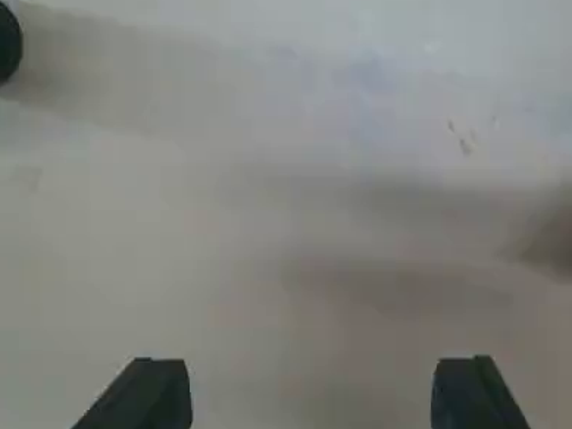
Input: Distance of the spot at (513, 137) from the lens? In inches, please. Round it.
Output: 20 inches
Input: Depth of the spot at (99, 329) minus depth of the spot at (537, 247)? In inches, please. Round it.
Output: 3 inches
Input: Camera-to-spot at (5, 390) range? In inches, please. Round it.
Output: 26 inches
